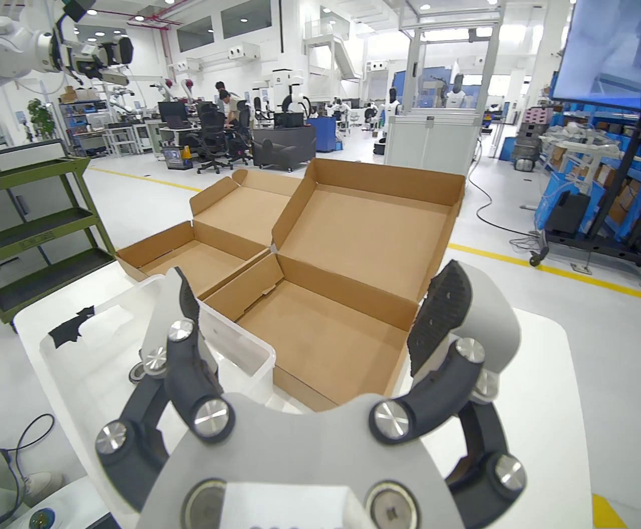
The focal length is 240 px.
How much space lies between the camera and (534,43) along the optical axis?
3589 mm

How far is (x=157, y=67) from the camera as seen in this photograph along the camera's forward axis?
5640 mm

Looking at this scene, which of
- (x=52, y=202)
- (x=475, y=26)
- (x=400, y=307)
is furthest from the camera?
(x=475, y=26)

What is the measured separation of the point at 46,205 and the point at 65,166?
0.41m

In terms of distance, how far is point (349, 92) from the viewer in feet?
17.64

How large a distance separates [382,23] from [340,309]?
682.8 cm

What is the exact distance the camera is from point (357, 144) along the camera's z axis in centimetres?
479.6

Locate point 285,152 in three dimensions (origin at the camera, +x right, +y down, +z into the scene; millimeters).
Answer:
(-357, -1393, 3175)

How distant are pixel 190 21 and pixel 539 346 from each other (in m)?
8.43

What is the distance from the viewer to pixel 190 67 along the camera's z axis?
5.70 meters

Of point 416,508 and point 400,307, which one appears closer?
point 416,508

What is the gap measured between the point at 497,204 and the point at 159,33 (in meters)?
8.16

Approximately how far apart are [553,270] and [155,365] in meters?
2.23

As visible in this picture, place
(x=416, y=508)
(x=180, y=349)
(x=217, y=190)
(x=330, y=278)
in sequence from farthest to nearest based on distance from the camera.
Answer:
(x=217, y=190) > (x=330, y=278) > (x=180, y=349) > (x=416, y=508)

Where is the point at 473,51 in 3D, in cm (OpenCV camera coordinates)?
(168.9, -213.0, 225.8)

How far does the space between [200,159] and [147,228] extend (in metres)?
2.19

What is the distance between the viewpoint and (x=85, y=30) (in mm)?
4551

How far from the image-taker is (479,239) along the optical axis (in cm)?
189.1

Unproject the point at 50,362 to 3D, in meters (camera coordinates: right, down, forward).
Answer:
(-0.345, 0.140, 0.292)

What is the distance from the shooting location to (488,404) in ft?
0.25

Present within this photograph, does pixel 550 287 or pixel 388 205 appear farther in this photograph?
pixel 550 287

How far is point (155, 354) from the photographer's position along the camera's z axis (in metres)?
0.08

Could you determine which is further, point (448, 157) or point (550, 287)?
point (448, 157)
